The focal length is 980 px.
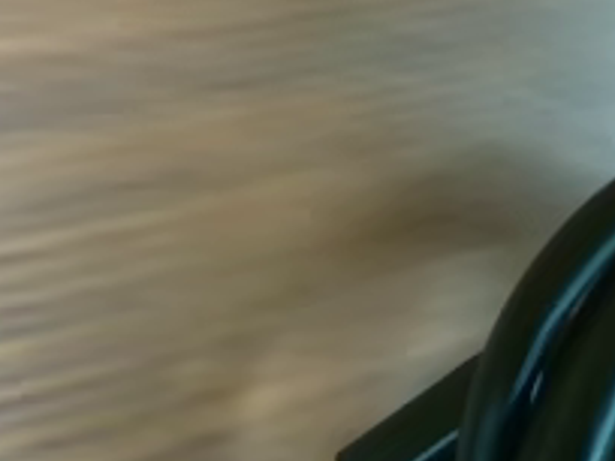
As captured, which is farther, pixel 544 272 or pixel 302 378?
pixel 302 378

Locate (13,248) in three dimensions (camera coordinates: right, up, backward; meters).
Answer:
(-0.033, -0.002, -0.123)

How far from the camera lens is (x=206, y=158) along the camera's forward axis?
128 mm

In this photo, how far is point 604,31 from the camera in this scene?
0.142 m

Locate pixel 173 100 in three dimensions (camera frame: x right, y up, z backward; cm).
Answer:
(-1.6, 1.6, -12.7)

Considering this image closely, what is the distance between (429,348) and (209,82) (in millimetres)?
47

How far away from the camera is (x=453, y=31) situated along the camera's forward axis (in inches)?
5.36

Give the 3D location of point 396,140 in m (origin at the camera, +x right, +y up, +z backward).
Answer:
(0.012, 0.012, -0.135)

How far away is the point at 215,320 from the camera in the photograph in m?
0.130

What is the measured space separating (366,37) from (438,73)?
11mm

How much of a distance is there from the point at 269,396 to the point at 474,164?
1.69 inches

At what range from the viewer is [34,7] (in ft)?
0.401

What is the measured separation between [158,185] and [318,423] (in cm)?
3.8

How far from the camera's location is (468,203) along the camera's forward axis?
0.454ft

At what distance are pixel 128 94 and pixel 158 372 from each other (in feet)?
0.113

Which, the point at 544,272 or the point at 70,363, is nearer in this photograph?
the point at 544,272

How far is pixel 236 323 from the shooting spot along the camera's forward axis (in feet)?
0.430

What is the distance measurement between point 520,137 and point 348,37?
2.9cm

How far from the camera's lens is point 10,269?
0.123 meters

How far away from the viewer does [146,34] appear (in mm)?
126
